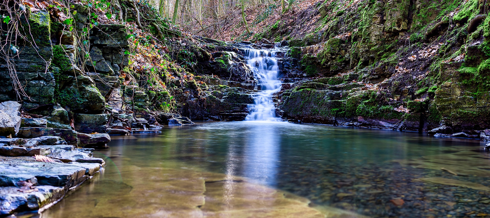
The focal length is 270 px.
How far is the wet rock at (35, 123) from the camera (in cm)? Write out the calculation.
Endpoints: (21, 122), (46, 122)
True size ≈ 37.3 cm
Size in pixels = 46 - 21 = 25 px
Distance = focal length * true size / size in pixels = 270 * 37.3 / 25 = 402.8 cm
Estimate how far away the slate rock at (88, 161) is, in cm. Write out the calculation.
Endpoints: (76, 159), (104, 163)
True size ≈ 30.5 cm
Size in pixels = sqrt((104 - 76)^2 + (163 - 159)^2) = 28 px
Distance = focal length * true size / size in pixels = 270 * 30.5 / 28 = 294.1 cm
